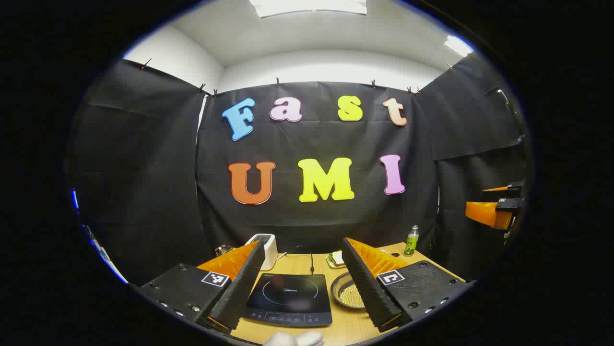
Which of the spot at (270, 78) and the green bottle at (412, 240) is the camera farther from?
the spot at (270, 78)
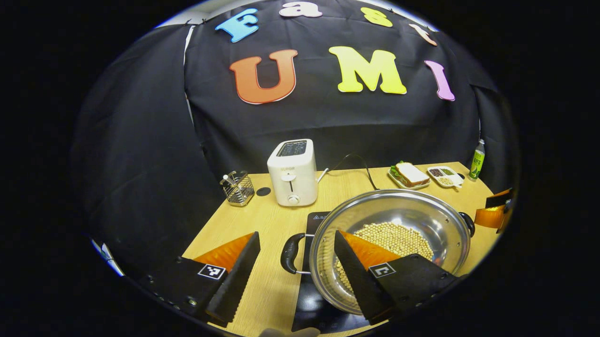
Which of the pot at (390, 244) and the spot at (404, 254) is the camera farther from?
the pot at (390, 244)
